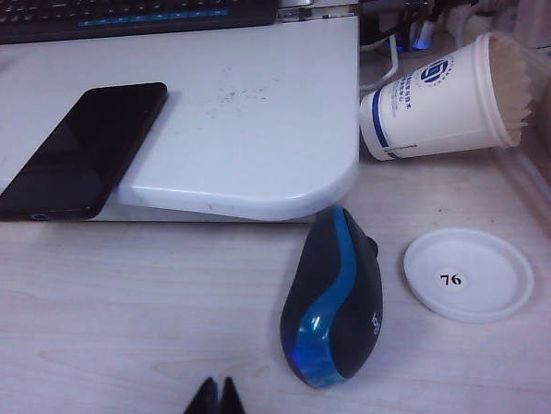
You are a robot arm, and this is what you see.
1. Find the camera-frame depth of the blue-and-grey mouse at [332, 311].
189 mm
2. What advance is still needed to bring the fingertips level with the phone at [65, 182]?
180 mm
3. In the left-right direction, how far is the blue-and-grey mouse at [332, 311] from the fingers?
right by 40 mm
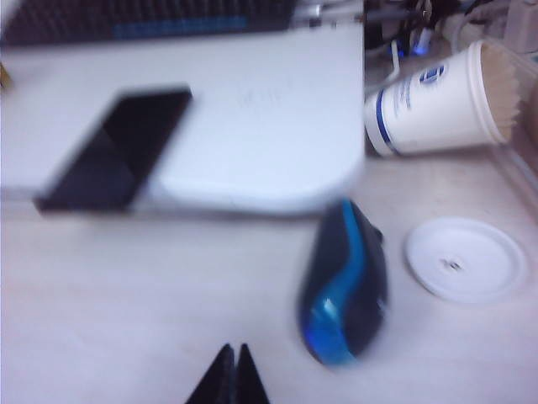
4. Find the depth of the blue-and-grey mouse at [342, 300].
190 mm
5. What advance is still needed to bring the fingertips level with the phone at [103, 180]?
176 mm
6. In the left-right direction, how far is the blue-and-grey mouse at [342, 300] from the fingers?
right by 41 mm
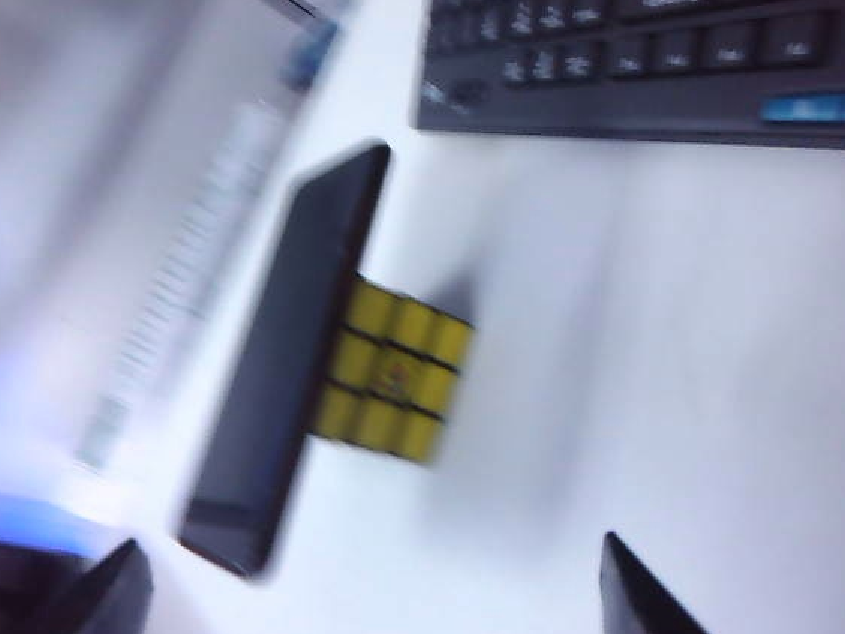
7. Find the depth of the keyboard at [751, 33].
189 mm
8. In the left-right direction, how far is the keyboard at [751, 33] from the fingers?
right by 91 mm
